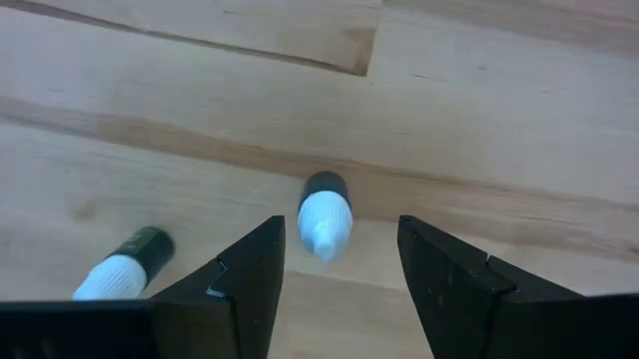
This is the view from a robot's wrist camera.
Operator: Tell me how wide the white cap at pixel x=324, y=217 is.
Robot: Looks like 0.017 metres.
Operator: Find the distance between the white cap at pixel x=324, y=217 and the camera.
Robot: Maybe 0.101 metres.
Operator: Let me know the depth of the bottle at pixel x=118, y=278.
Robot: Depth: 0.113 metres.
